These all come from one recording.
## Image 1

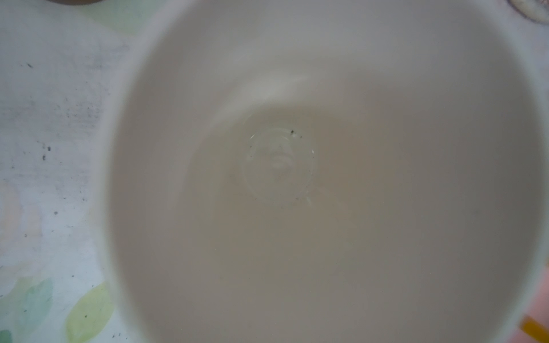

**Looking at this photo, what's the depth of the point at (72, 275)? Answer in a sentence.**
The distance from the camera to the point at (72, 275) is 5.3 in.

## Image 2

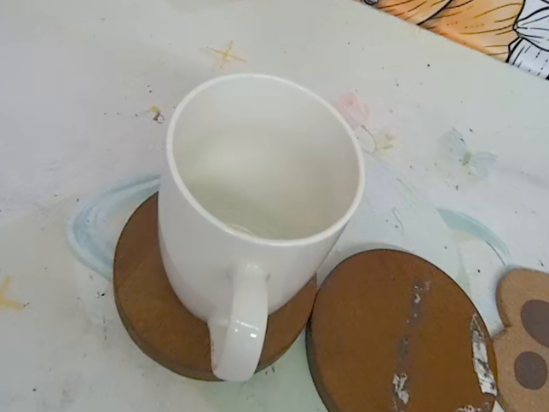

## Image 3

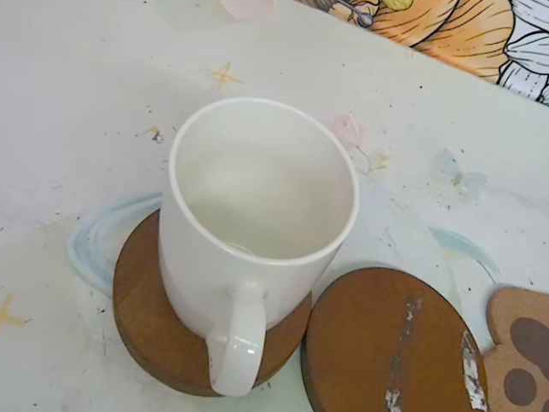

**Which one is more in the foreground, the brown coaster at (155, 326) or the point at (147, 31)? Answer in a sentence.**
Checking the brown coaster at (155, 326) against the point at (147, 31), the one with less depth is the brown coaster at (155, 326).

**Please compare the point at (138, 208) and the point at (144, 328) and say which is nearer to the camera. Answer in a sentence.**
Between the point at (138, 208) and the point at (144, 328), the one more in the foreground is the point at (144, 328).

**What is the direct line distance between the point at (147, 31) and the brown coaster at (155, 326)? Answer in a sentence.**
In the real scene, the point at (147, 31) and the brown coaster at (155, 326) are separated by 9.0 in, point to point.

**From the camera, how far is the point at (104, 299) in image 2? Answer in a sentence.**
The scene depth at the point at (104, 299) in image 2 is 11.9 in.

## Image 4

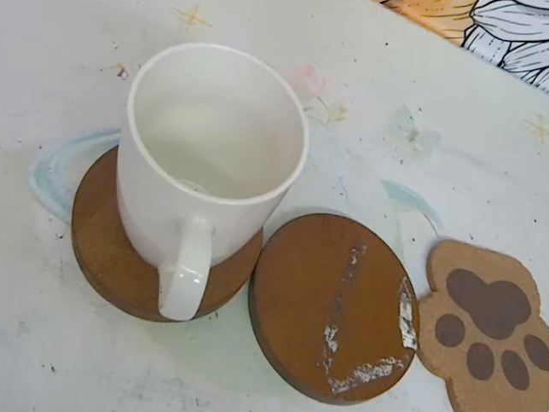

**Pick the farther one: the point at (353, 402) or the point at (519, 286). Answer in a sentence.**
When the point at (353, 402) and the point at (519, 286) are compared by camera distance, the farther is the point at (519, 286).

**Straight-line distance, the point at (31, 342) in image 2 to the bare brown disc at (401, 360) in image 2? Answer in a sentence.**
The direct distance between the point at (31, 342) in image 2 and the bare brown disc at (401, 360) in image 2 works out to 7.2 in.

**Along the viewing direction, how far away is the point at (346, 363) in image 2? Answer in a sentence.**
The point at (346, 363) in image 2 sits 11.9 in from the camera.

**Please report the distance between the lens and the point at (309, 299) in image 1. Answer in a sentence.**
The distance between the lens and the point at (309, 299) in image 1 is 5.4 in.

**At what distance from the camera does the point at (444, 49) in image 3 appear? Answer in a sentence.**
The point at (444, 49) in image 3 is at a depth of 21.3 in.

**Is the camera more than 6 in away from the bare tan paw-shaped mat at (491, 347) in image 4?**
Yep

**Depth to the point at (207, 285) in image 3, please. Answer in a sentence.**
Measured from the camera, the point at (207, 285) in image 3 is 9.3 in away.

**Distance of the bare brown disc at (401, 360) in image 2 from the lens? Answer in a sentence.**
As far as I can tell, the bare brown disc at (401, 360) in image 2 is 12.2 in from the camera.

